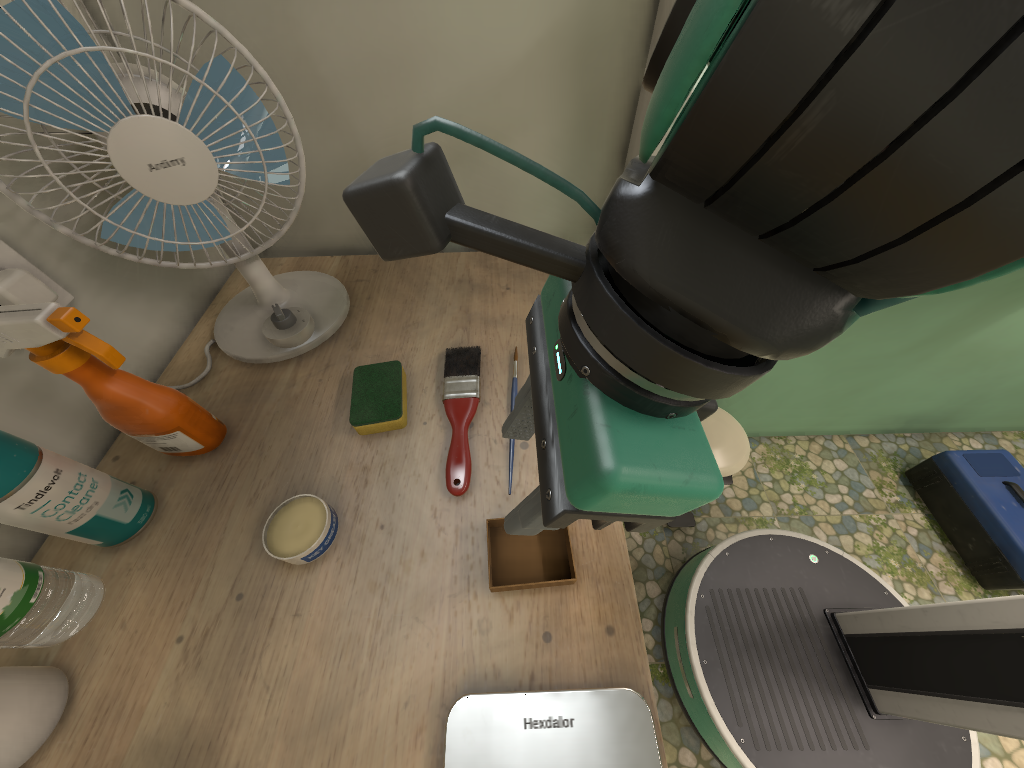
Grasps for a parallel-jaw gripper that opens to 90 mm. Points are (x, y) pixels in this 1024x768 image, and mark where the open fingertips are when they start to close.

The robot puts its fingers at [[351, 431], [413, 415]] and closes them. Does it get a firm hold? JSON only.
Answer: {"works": true}

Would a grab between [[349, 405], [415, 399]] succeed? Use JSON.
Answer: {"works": true}

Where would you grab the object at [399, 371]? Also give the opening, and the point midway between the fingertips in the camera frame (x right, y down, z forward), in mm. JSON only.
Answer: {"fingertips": [[350, 428], [413, 395]], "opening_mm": 90, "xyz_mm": [-173, 37, 485]}

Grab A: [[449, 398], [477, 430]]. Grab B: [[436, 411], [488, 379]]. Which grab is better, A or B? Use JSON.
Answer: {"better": "B", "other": "finger_hits_object"}

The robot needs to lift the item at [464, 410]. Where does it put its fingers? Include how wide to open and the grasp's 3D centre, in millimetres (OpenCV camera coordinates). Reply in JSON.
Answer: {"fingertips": [[438, 415], [487, 412]], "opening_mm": 65, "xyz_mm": [-66, 40, 484]}

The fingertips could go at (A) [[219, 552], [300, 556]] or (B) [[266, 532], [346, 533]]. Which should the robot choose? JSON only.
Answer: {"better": "B", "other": "finger_hits_object"}

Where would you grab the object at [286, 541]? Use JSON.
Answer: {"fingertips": [[277, 571], [333, 495]]}

